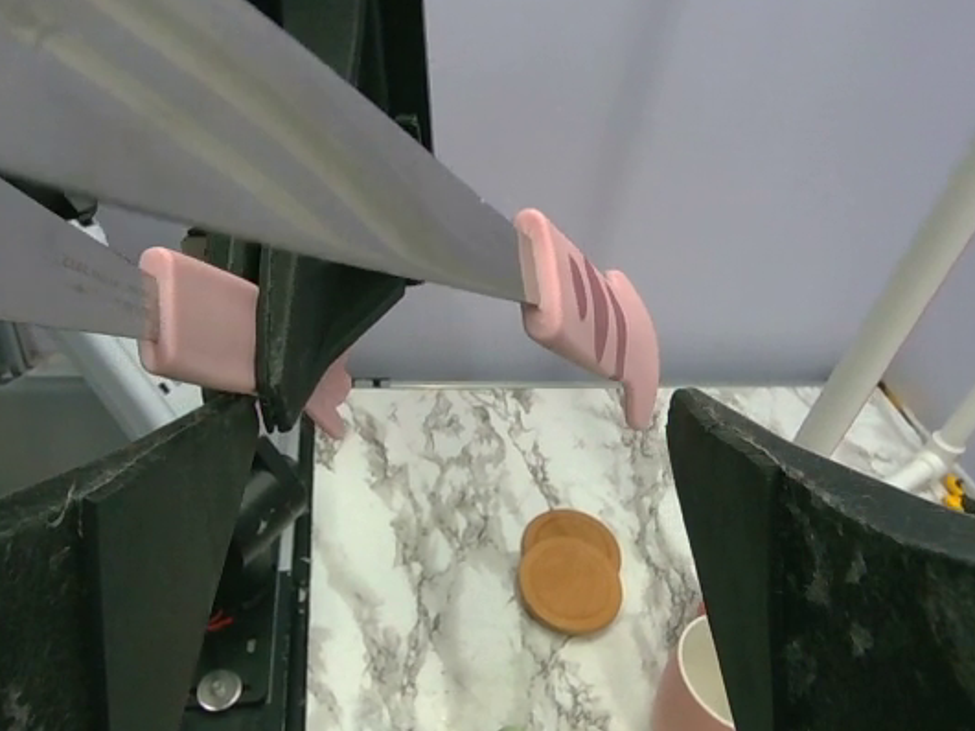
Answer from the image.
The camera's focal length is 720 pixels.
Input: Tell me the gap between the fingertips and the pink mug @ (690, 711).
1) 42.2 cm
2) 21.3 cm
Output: 1
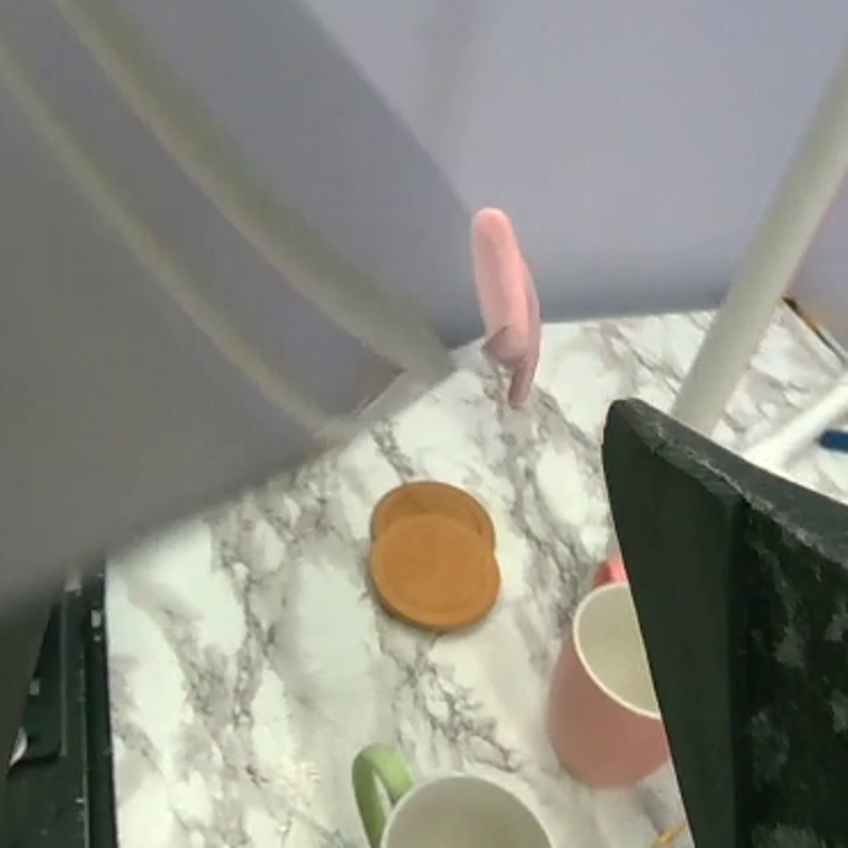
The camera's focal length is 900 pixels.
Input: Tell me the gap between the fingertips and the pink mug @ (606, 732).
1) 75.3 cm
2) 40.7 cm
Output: 2
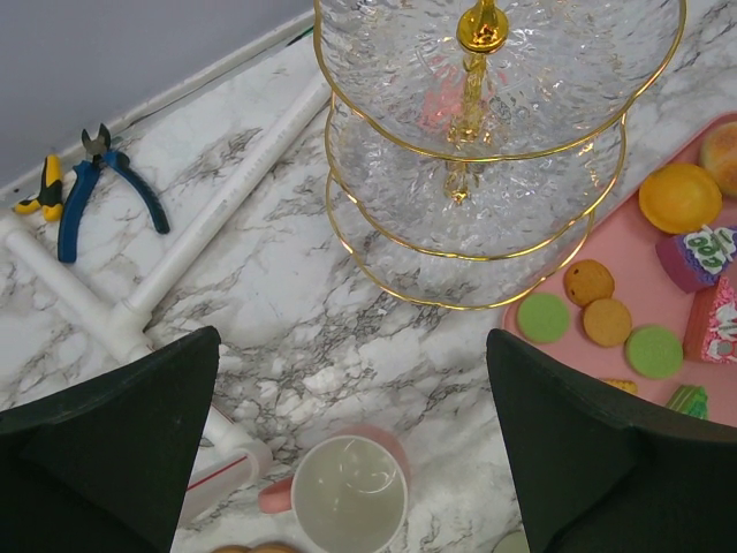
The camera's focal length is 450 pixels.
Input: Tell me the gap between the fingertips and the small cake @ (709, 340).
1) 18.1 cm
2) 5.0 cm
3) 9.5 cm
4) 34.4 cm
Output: 4
